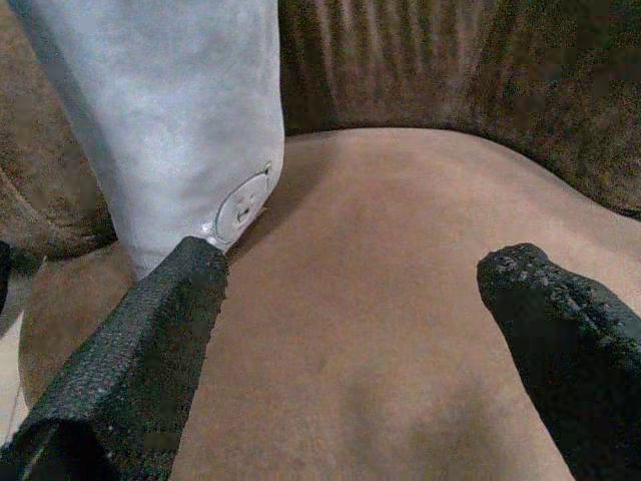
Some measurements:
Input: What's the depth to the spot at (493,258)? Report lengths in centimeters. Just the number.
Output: 10
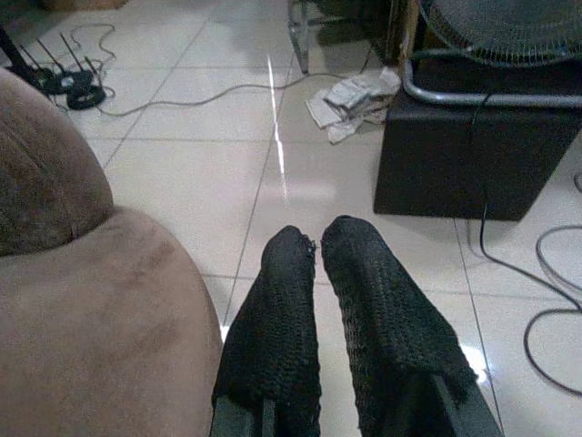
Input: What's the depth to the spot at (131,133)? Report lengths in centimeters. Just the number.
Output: 144
